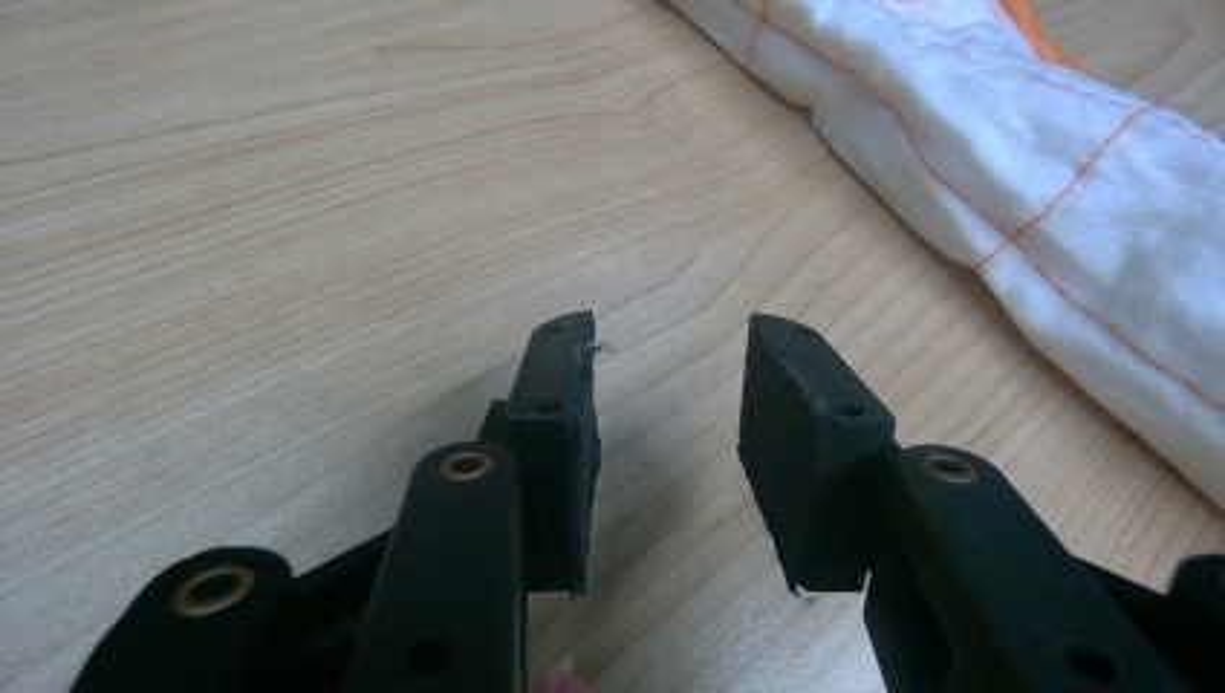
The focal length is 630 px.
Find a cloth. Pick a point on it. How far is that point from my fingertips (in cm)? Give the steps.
Where the fingertips would meet: at (666, 388), depth: about 11.4 cm
Cloth: at (1047, 177), depth: about 14.9 cm
Forward = object depth - fingertip depth = 14.9 - 11.4 = 3.5 cm
Right of the fingertips: about 9.5 cm
Down from the fingertips: about -4.8 cm
Total distance = sqrt(forward^2 + right^2 + down^2) = sqrt(3.5^2 + 9.5^2 + (-4.8)^2) = 11.2 cm
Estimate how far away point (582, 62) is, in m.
0.180
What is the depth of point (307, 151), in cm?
14.5
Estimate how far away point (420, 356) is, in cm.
12.4
